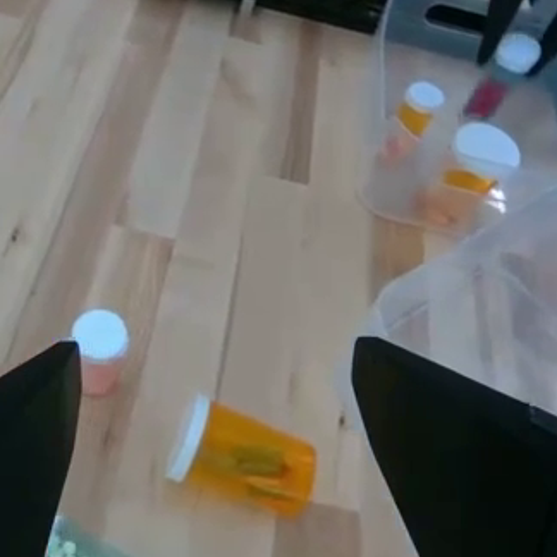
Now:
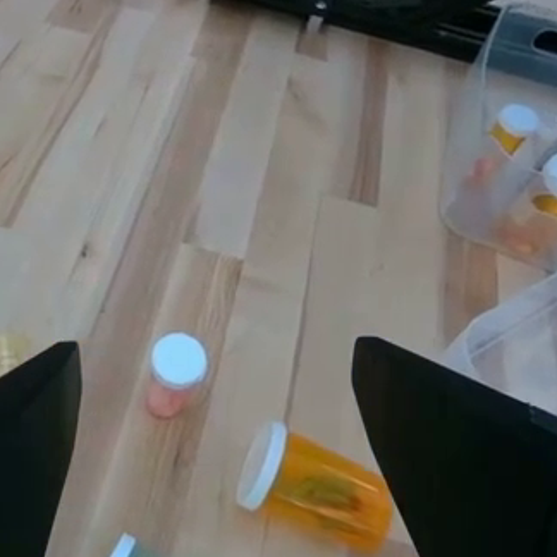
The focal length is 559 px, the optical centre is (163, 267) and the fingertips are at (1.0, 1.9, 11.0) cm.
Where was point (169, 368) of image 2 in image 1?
[93, 346]
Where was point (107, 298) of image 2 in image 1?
[38, 281]
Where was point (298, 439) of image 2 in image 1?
[224, 410]
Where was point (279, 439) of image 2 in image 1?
[202, 410]
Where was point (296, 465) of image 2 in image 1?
[223, 436]
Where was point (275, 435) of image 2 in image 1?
[198, 407]
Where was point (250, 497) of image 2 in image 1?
[175, 469]
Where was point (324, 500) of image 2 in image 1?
[252, 469]
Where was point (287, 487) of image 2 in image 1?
[215, 458]
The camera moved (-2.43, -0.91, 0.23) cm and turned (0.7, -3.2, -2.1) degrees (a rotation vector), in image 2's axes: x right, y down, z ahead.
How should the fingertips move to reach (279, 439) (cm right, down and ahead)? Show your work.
In image 1: (202, 410)
Lens distortion: small
Corrected for the turn = (202, 410) rotated by (-0.7, 3.2, 2.1) degrees = (228, 420)
Disparity in x = 228 − 279 = -51 px
Pixels from centre = 228 − 163 = 65 px
Depth = (focal length × move right − pixels from centre × move ahead) ÷ disparity = (559 × (-2.43) − 65 × 0.23) ÷ (-51) = (-1358.37 − 14.95) ÷ (-51) = -1373.32 ÷ (-51) = 26.9 cm
Right of the camera = (x − centre x) × depth ÷ focal length = (279 − 163) × 26.9 ÷ 559 = 5.6 cm
Down from the camera = (y − centre y) × depth ÷ focal length = (439 − 267) × 26.9 ÷ 559 = 8.3 cm
Offset = (right, down, depth) − fingertips = (5.6, 8.3, 26.9) − (1.0, 1.9, 11.0) = (4.6, 6.4, 15.9) cm
Would the fingertips close on that exact spot? no
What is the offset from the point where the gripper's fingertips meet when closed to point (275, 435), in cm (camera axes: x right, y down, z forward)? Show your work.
In image 1: (198, 407)
Lens distortion: small
Corrected for the turn = (198, 407) rotated by (-0.7, 3.2, 2.1) degrees = (224, 417)
Disparity in x = 224 − 275 = -51 px
Pixels from centre = 224 − 163 = 61 px
Depth = (focal length × move right − pixels from centre × move ahead) ÷ disparity = (559 × (-2.43) − 61 × 0.23) ÷ (-51) = (-1358.37 − 14.03) ÷ (-51) = -1372.4 ÷ (-51) = 26.9 cm
Right of the camera = (x − centre x) × depth ÷ focal length = (275 − 163) × 26.9 ÷ 559 = 5.4 cm
Down from the camera = (y − centre y) × depth ÷ focal length = (435 − 267) × 26.9 ÷ 559 = 8.1 cm
Offset = (right, down, depth) − fingertips = (5.4, 8.1, 26.9) − (1.0, 1.9, 11.0) = (4.4, 6.2, 15.9) cm
Would the fingertips close on that exact spot? no
